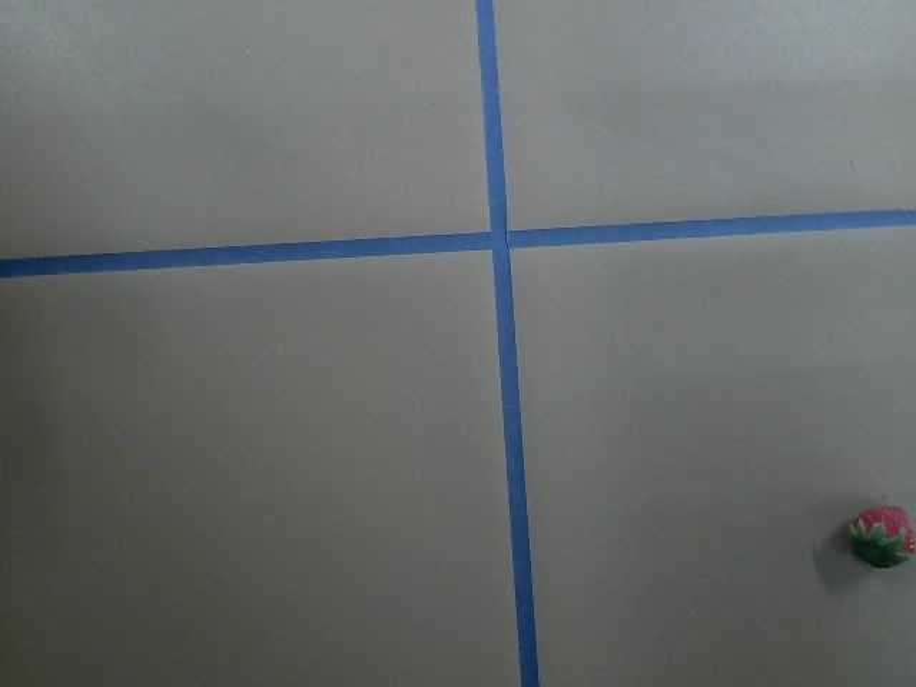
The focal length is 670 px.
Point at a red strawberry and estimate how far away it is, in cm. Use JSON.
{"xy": [882, 530], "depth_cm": 34.6}
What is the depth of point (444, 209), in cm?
37.0
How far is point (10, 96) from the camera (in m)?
0.36
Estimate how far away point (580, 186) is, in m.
0.37
